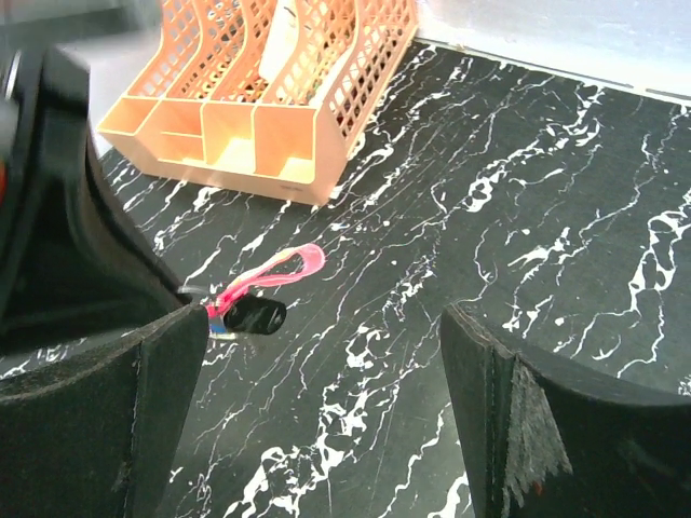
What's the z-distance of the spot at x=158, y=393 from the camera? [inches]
4.1 inches
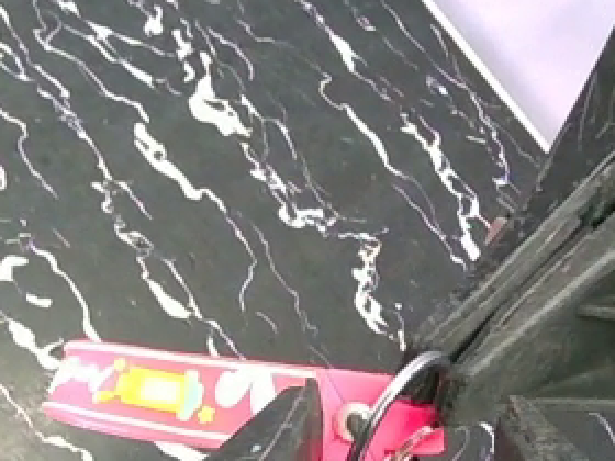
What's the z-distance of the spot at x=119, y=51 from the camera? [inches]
20.3 inches
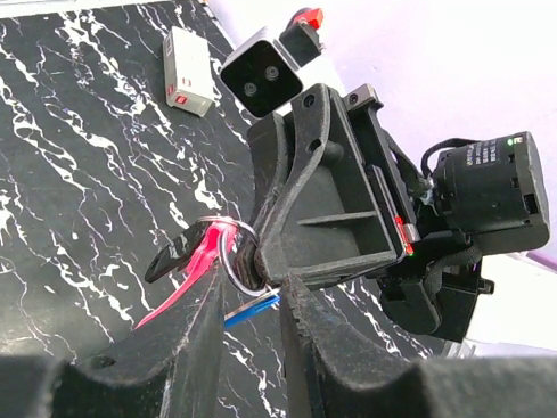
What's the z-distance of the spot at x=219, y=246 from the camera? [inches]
6.3 inches
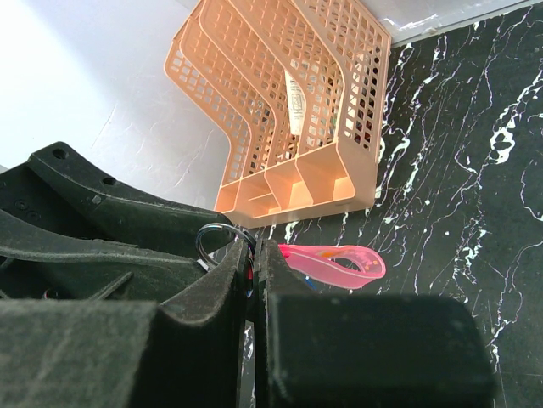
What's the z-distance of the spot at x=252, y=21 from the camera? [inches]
19.2 inches
